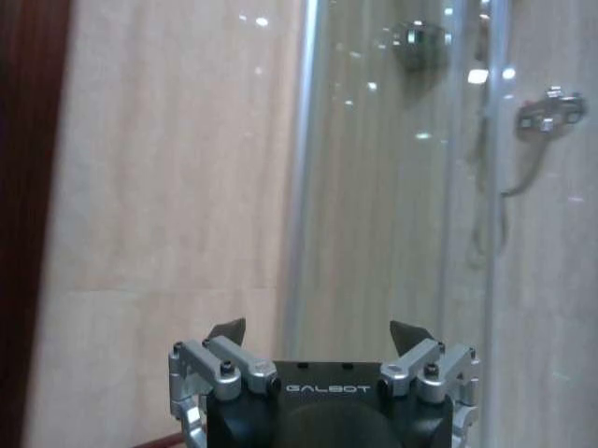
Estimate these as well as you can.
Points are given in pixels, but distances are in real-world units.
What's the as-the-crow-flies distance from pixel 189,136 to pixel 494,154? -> About 1.231 m apart.
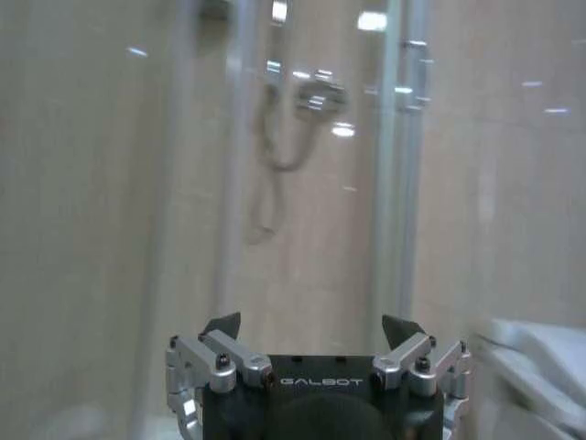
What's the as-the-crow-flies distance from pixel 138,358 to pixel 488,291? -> About 1.333 m apart.
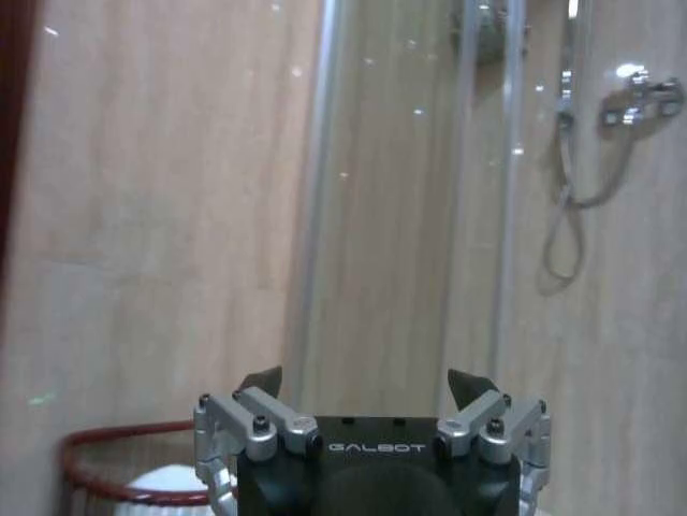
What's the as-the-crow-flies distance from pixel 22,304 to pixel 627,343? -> About 1.427 m apart.
